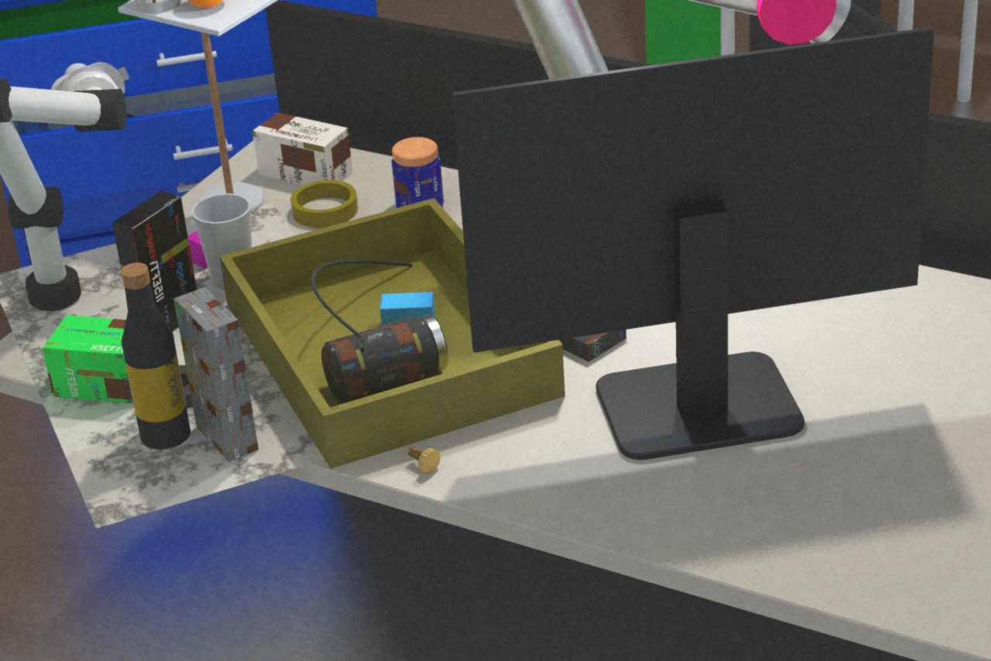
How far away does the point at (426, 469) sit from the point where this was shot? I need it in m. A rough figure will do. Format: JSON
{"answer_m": 2.3}
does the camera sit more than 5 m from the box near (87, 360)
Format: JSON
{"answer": false}
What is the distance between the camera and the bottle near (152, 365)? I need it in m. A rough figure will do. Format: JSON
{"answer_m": 2.3}
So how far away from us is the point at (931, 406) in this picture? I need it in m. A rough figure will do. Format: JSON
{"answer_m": 2.3}
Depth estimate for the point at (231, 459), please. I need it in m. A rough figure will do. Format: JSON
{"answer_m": 2.3}
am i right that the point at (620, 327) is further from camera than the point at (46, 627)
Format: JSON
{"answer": false}
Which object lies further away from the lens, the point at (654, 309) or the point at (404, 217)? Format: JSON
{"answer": "point at (404, 217)"}
